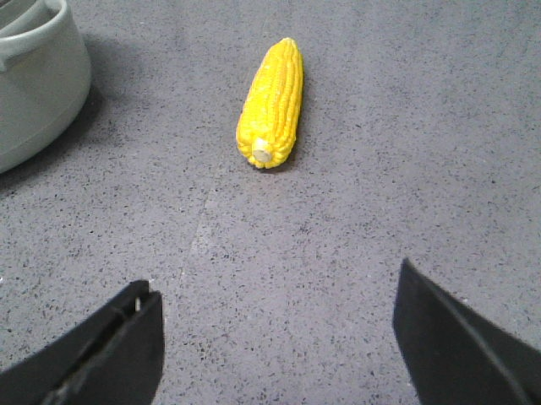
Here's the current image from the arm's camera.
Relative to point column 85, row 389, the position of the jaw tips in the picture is higher.
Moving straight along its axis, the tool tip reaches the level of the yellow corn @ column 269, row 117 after 24cm.
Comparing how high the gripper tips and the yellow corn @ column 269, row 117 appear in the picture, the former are lower.
